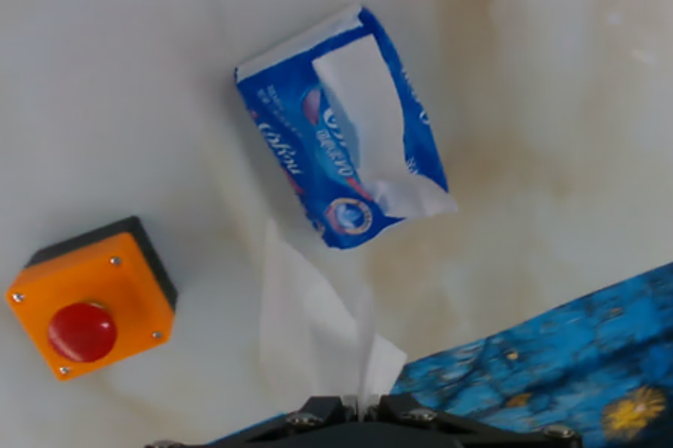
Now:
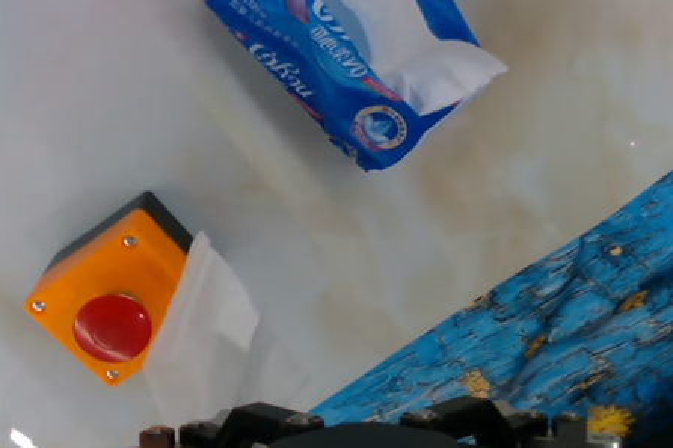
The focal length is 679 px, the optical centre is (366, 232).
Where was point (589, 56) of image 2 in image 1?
[526, 196]
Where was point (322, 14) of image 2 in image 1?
[329, 121]
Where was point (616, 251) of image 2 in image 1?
[513, 355]
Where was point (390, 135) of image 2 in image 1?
[356, 223]
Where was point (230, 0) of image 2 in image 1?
[257, 90]
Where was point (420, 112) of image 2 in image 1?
[385, 213]
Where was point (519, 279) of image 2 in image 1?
[431, 361]
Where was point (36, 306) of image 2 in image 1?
[16, 297]
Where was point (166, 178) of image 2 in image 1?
[153, 210]
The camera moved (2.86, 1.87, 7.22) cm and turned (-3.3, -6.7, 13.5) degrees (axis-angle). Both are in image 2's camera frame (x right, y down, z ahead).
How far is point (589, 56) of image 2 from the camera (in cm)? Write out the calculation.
Match in image 1: (526, 196)
Lens distortion: small
Corrected for the turn = (526, 196) rotated by (3.3, 6.7, -13.5) degrees = (595, 107)
Shift in y = 107 - 56 = 51 px
Pixels from centre = 107 - 232 = -125 px
Depth = (focal length × move down - pixels from centre × move ahead) / shift = (679 × 1.87 - (-125) × 7.22) / 51 = (1269.73 - (-902.5)) / 51 = 2172.23 / 51 = 42.6 cm
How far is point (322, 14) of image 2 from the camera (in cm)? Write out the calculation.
Match in image 1: (329, 121)
Lens distortion: small
Corrected for the turn = (329, 121) rotated by (3.3, 6.7, -13.5) degrees = (378, 83)
Shift in y = 83 - 14 = 69 px
Pixels from centre = 83 - 232 = -149 px
Depth = (focal length × move down - pixels from centre × move ahead) / shift = (679 × 1.87 - (-149) × 7.22) / 69 = (1269.73 - (-1075.78)) / 69 = 2345.51 / 69 = 34.0 cm
